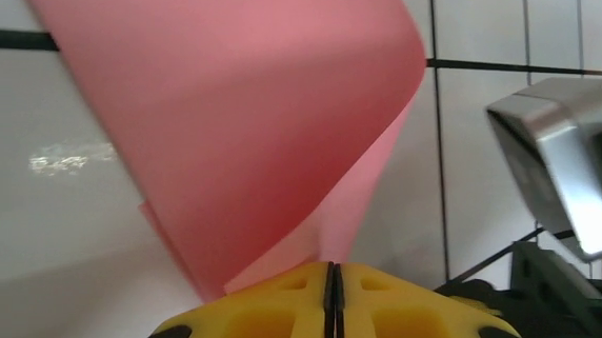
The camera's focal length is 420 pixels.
What is the forward (approach-axis) distance from the jaw tips to the pink sheet at (224, 14), in cm?
4.8 cm.
In the wrist camera, up or down from the end effector centerline, how far is the pink sheet at (224, 14), in cm?
Up 5.0 cm.
The pink sheet at (224, 14) on the left side of the tool? Write 1 for yes and 0 for no.
1
